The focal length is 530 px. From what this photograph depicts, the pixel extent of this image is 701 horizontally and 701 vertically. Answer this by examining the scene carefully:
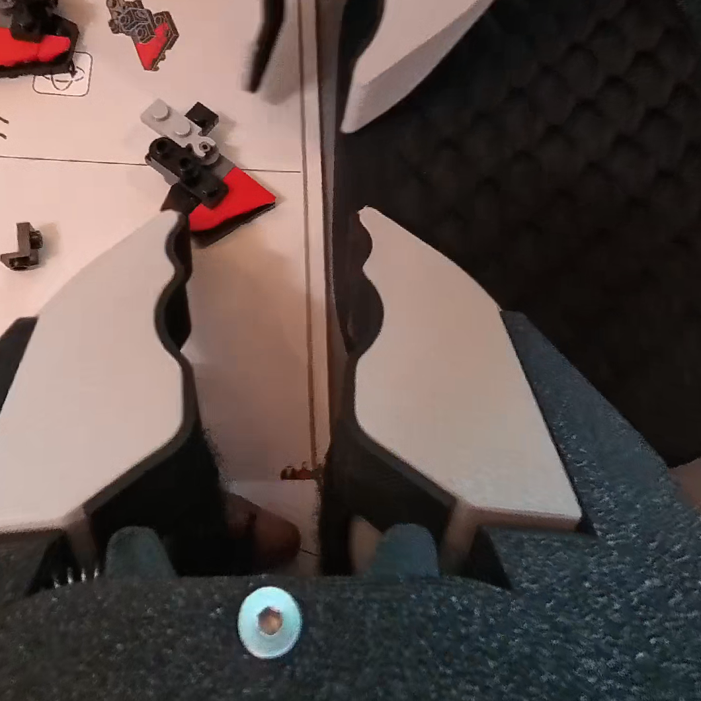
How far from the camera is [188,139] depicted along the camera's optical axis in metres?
0.14

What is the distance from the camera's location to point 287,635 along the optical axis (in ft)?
0.19

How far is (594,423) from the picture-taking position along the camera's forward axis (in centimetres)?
8.2

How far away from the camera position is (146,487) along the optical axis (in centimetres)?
6.9

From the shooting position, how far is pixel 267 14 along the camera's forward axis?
118mm

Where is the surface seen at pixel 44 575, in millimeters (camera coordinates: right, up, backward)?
(-34, -24, -59)

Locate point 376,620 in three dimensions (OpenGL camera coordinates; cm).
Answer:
(0.1, -2.4, -5.6)

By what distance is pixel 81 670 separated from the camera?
0.05 meters

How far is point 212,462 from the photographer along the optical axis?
139mm

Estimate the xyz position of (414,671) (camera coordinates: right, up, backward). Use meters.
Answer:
(0.004, -0.027, -0.054)

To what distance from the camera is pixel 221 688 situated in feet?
0.17

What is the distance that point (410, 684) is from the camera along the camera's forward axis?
2.09 inches
